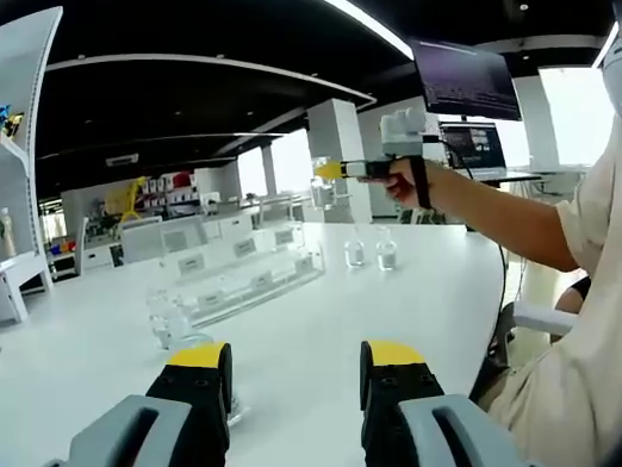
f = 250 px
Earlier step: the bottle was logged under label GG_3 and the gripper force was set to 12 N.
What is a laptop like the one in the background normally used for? A laptop is normally used for computing tasks such as writing, coding and browsing the web.
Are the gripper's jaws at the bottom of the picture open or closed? They are open.
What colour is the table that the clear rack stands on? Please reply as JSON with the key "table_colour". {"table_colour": "white"}
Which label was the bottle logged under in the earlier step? The bottle was logged under label GG_3.
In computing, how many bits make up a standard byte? Eight bits
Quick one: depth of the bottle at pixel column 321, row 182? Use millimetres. 427
